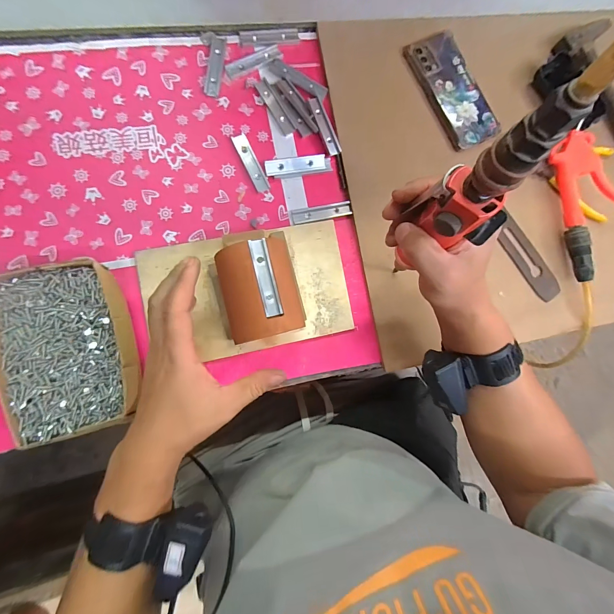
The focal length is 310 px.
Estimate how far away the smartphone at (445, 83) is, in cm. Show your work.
Opposite edges: (423, 38), (479, 144)
Physical size parallel to the image plane ≈ 16.8 cm
Size in pixels = sqrt((479 - 423)^2 + (144 - 38)^2) = 120 px
Depth = focal length * physical size / size in pixels = 310 * 16.8 / 120 = 43.4 cm
